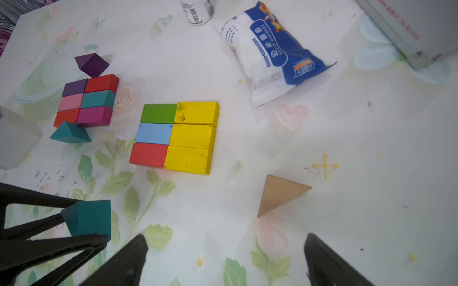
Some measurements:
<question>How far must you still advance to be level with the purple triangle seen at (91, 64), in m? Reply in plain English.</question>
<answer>Measured along the approach axis, the fingertips are short of the purple triangle seen at (91, 64) by 0.276 metres.</answer>
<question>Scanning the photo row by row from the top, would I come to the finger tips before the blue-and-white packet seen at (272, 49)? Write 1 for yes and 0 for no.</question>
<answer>0.</answer>
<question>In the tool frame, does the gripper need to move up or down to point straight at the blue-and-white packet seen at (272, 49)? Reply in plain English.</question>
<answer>For pointing at the blue-and-white packet seen at (272, 49), the required vertical shift in the gripper's frame is up.</answer>
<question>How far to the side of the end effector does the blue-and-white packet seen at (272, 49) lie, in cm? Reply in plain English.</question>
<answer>I need to move sideways to line up with the blue-and-white packet seen at (272, 49), and the move is 5.5 centimetres right.</answer>
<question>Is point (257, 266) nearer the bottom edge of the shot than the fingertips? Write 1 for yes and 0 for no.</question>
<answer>1.</answer>
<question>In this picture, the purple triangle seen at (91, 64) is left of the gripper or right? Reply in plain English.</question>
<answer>For alignment with the purple triangle seen at (91, 64), the direction of travel is left.</answer>
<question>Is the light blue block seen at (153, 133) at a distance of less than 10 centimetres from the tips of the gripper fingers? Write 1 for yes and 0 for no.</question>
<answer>0</answer>
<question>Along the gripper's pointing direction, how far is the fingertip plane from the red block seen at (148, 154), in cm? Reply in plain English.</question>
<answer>Along where the gripper points, the separation between its tips and the red block seen at (148, 154) is 13.8 centimetres.</answer>
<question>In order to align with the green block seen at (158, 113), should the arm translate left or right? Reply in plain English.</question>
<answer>For alignment with the green block seen at (158, 113), the direction of travel is left.</answer>
